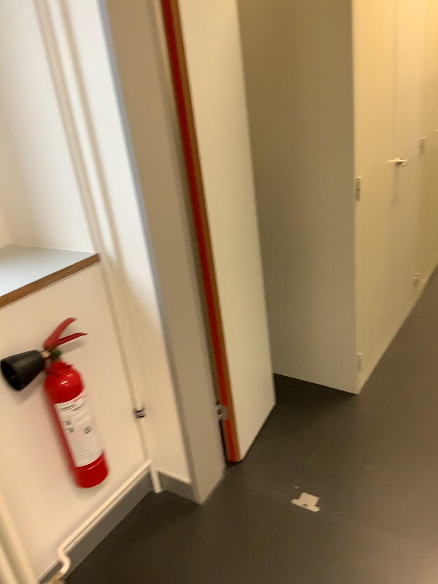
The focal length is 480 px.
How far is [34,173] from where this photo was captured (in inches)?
60.9

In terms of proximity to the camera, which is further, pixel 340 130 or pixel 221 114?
pixel 340 130

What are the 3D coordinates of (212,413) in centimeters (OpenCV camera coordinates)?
(-2, 48, 183)

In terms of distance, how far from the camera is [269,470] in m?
1.88

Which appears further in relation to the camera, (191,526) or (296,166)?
(296,166)

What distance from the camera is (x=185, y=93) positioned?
4.68 ft

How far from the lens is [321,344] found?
7.41 ft

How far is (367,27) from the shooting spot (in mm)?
1884

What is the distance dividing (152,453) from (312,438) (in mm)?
667

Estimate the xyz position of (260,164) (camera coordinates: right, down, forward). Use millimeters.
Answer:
(181, -521, 2078)

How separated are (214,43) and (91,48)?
0.45 metres

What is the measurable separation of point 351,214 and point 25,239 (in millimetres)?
1255

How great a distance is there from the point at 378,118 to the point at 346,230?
0.51 metres

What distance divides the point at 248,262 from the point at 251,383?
0.51m

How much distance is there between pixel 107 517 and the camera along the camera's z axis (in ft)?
5.65

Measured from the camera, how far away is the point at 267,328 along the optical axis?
236 centimetres

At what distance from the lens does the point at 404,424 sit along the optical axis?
2.03 meters

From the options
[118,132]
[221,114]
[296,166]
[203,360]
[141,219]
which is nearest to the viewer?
[118,132]

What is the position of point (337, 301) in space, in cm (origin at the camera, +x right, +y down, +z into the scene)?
(53, 7, 212)

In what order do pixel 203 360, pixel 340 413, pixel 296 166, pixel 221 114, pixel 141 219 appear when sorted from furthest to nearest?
pixel 340 413 > pixel 296 166 > pixel 203 360 > pixel 221 114 > pixel 141 219

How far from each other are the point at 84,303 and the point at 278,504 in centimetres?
98

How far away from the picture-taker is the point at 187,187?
1.52 m

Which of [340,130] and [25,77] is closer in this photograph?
[25,77]
